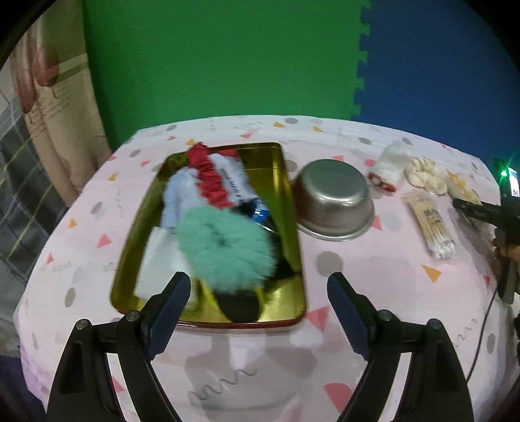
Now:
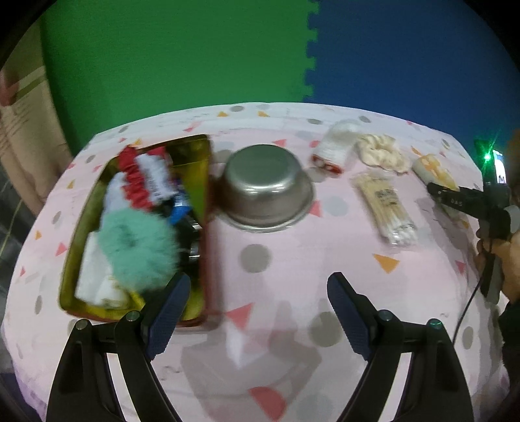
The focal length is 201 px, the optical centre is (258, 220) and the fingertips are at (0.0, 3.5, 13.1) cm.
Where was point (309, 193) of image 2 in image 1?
[371, 208]
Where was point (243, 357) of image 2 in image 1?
[321, 356]
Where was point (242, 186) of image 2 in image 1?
[320, 196]
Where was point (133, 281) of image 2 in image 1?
[227, 281]
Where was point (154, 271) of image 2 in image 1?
[253, 272]
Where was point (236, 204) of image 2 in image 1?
[311, 213]
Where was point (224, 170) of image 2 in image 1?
[297, 180]
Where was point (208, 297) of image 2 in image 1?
[304, 299]
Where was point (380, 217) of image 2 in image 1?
[427, 233]
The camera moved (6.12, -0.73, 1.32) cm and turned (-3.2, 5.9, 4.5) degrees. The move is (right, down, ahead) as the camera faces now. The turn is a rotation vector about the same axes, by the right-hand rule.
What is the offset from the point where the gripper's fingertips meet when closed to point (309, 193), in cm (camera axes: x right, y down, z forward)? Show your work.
In image 1: (371, 208)
Lens distortion: too large to triangulate
Estimated depth ≈ 23.6 cm
Right of the camera = (x - centre x) * depth / focal length = (309 - 258) * 23.6 / 201 = 6.0 cm
Down from the camera = (y - centre y) * depth / focal length = (193 - 220) * 23.6 / 201 = -3.2 cm
Offset = (right, down, depth) - fingertips = (6.0, -3.2, 23.6) - (0.0, 3.5, 13.1) = (6.0, -6.7, 10.5) cm
Between the fingers? no
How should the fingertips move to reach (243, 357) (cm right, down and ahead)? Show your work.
In image 1: (321, 356)
Lens distortion: too large to triangulate
Estimated depth ≈ 14.0 cm
Right of the camera ≈ -1.3 cm
Down from the camera ≈ 11.6 cm
Offset = (right, down, depth) - fingertips = (-1.3, 11.6, 14.0) - (0.0, 3.5, 13.1) = (-1.3, 8.1, 0.9) cm
Between the fingers? no
